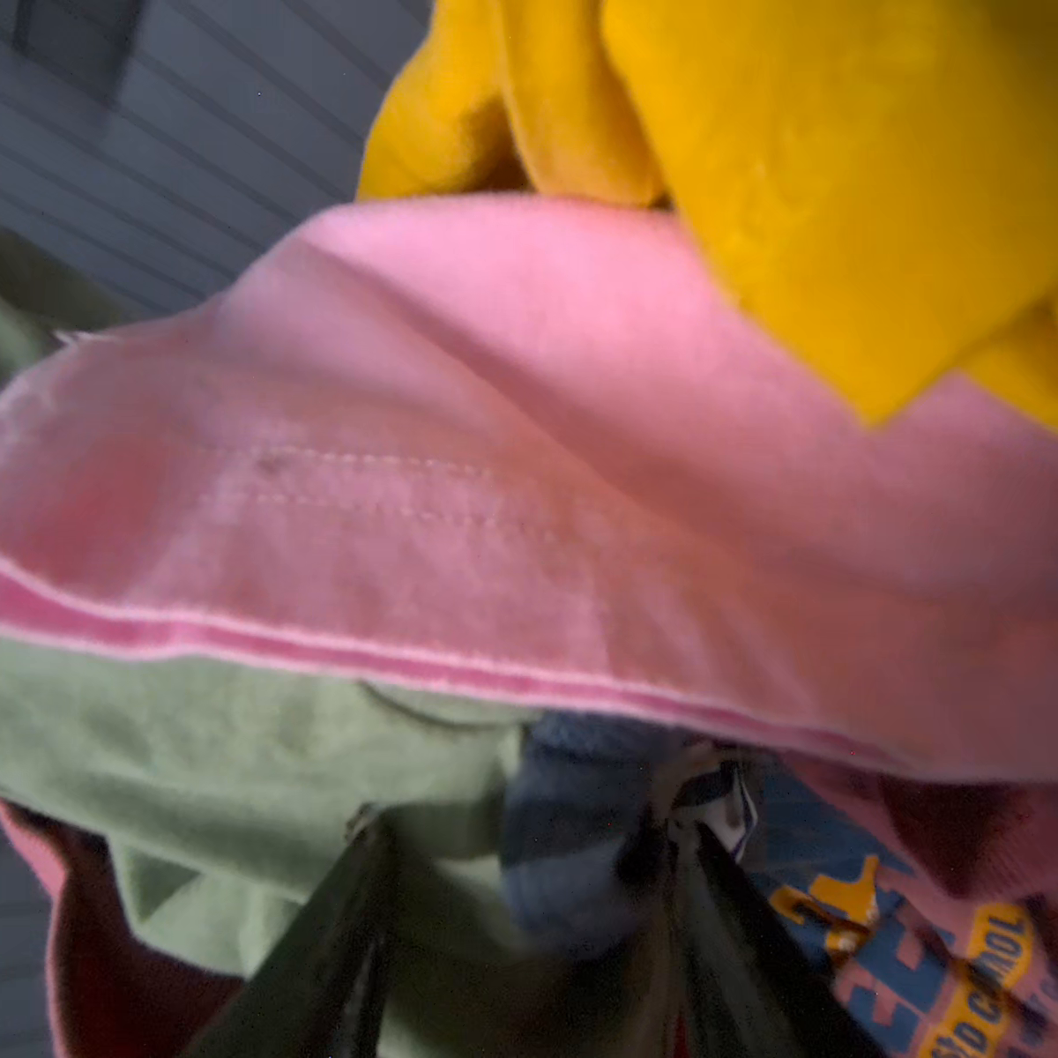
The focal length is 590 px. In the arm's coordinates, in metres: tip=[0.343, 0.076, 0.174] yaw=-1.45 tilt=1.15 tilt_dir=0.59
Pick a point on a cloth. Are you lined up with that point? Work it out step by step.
Cloth: pixel (933, 178)
Spot straight below the gripper: (530, 854)
Error right in the picture ≈ 0.078 m
Error up in the picture ≈ 0.046 m
Picture right, in the arm's axes = (cos(yaw), sin(yaw)) = (cos(-1.45), sin(-1.45)) = (0.121, -0.993)
Picture up, in the arm's axes = (-sin(yaw), cos(yaw)) = (0.993, 0.121)
Move = error right × picture right + error up × picture up = 0.078 × (0.121, -0.993) + 0.046 × (0.993, 0.121) = (0.055, -0.072) m
Target = tip + move = (0.343, 0.076) + (0.055, -0.072) = (0.398, 0.004) m
Length of the move = √(0.055² + (-0.072)²) = 0.091 m
Lined up (within 0.02 m)? 0.091 ≥ 0.02, so no
